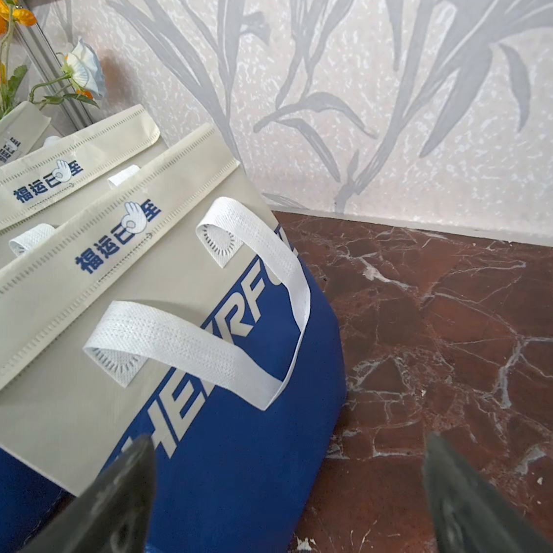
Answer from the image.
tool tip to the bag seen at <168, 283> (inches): 5.2
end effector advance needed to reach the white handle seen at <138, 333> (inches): 2.8
